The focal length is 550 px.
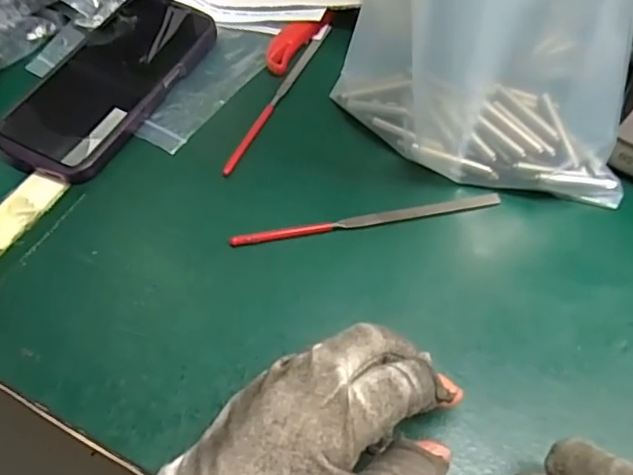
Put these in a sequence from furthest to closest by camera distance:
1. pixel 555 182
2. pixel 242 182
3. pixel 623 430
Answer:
pixel 242 182 → pixel 555 182 → pixel 623 430

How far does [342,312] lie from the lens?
0.290 meters

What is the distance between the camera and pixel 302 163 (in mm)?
357

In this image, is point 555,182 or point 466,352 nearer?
point 466,352

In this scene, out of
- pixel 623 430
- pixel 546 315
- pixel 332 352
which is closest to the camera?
pixel 332 352

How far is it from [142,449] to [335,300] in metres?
0.117

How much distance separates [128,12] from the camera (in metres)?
0.464

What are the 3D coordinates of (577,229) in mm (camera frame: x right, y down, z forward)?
(147, -5, 313)

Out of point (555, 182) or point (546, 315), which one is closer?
point (546, 315)

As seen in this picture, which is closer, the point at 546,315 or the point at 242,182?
the point at 546,315

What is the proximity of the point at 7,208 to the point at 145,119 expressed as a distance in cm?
10.5

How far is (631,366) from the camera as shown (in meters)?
0.264

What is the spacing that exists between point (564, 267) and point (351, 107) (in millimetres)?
164

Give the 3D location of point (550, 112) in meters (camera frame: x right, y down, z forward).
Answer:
(0.137, -0.073, 0.326)

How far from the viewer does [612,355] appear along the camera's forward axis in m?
0.268

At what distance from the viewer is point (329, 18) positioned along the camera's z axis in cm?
42.2

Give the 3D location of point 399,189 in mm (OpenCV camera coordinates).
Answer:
(52, -30, 347)

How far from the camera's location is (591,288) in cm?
29.0

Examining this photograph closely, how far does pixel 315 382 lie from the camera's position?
21.2 cm

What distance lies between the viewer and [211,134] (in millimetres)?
376

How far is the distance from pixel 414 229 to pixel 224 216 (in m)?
0.113

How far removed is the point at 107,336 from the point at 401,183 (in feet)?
0.631

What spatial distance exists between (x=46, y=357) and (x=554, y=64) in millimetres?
325
